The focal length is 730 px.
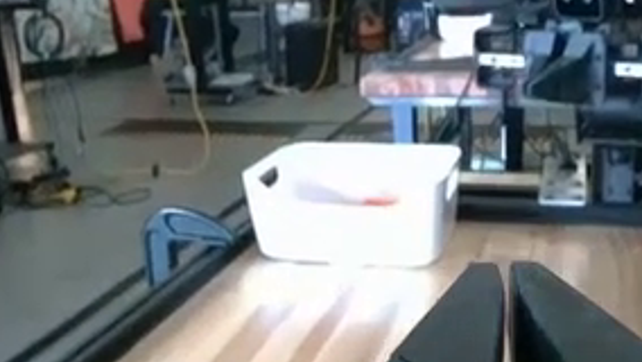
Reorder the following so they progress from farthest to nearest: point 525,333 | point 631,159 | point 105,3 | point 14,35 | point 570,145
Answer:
point 105,3 → point 14,35 → point 570,145 → point 631,159 → point 525,333

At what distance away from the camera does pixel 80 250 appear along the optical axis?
3365 millimetres

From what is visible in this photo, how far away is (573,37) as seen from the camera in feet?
1.847

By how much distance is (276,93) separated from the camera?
6.078 meters

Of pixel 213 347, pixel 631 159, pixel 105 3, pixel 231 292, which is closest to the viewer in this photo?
pixel 213 347

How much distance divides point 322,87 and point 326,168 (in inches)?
201.77

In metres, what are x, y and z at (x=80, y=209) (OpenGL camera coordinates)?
(-1.177, -0.139, -3.906)

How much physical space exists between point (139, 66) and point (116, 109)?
17.15 inches

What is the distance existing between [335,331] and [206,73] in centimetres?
542.9

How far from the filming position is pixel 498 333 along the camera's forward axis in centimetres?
7.8

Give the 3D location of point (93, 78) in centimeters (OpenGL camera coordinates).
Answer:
(-175.1, 81.6, -612.6)

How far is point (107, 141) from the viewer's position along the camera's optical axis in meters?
5.165

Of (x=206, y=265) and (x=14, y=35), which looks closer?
(x=206, y=265)

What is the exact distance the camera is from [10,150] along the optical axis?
4496 millimetres

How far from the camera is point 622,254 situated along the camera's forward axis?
0.651m

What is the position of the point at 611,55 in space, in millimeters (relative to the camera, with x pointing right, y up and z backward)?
(230, 100, -552)

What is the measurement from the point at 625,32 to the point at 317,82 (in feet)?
17.436

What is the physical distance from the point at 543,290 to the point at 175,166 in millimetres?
4419

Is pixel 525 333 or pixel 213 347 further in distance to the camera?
pixel 213 347

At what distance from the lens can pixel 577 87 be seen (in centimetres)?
55.7

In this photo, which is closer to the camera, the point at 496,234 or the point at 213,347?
the point at 213,347

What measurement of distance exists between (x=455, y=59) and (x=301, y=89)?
400.1 centimetres

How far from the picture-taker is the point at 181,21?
5.597 meters
